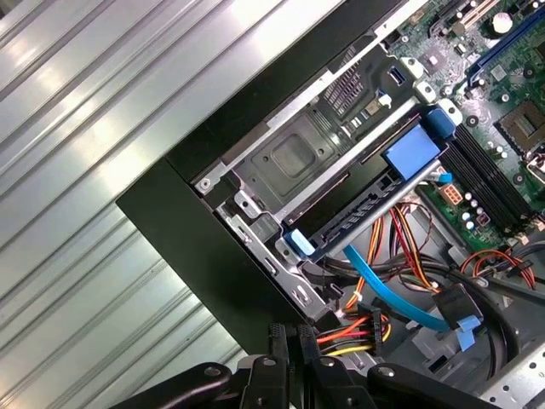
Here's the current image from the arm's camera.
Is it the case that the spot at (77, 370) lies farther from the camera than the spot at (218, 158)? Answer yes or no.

Yes.

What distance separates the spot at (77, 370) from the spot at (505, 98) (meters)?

About 0.517 meters.

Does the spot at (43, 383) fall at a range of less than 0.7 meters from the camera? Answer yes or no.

Yes.

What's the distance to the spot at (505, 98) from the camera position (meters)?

About 0.328 meters.

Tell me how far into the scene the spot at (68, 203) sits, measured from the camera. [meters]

About 0.348 meters.

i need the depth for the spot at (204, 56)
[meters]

About 0.346 meters.

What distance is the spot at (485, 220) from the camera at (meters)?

About 0.329 meters.

